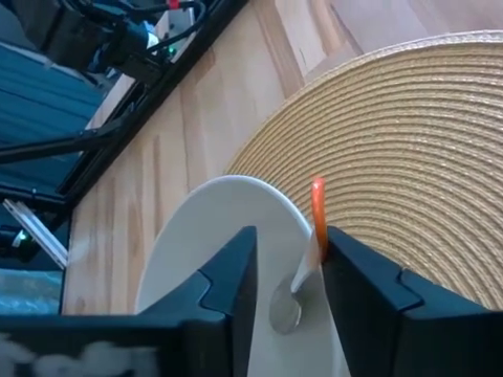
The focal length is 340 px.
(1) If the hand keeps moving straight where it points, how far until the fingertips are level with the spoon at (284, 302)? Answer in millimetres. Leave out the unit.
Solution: 91
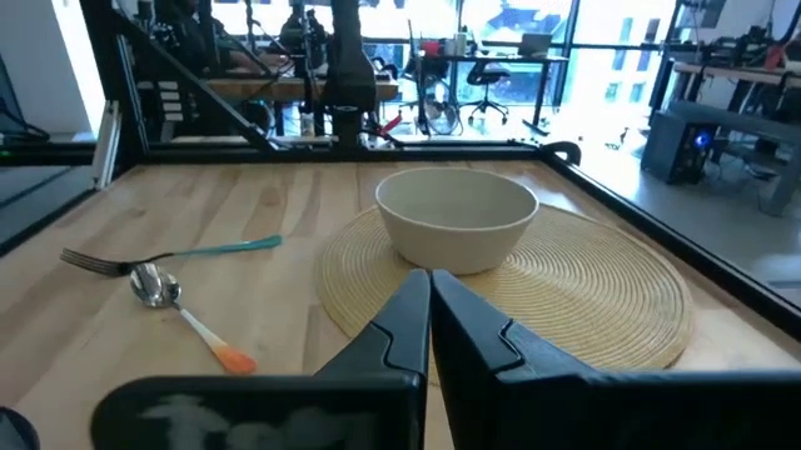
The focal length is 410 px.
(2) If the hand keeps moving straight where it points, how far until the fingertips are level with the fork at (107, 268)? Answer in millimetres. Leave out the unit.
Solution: 263
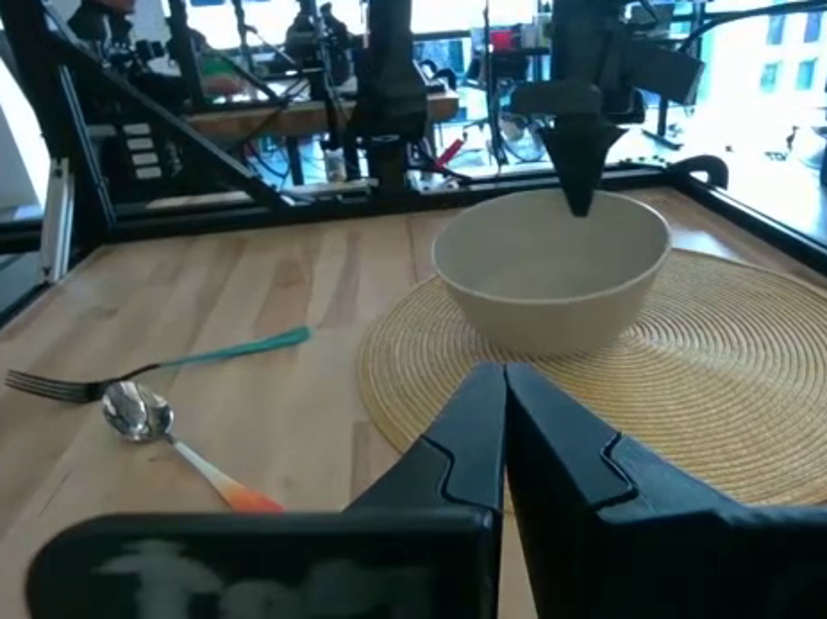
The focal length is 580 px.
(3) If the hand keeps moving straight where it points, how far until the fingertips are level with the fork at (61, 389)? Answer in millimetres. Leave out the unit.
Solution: 269
